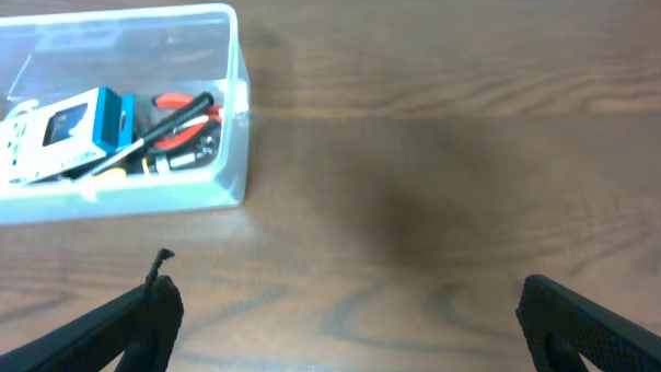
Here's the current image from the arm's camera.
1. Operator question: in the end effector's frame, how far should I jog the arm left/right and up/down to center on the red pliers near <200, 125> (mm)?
158 millimetres to the left, 37 millimetres down
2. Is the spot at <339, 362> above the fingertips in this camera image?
no
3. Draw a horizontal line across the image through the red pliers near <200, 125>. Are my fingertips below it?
yes
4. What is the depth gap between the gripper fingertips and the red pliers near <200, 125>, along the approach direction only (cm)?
29.2 centimetres
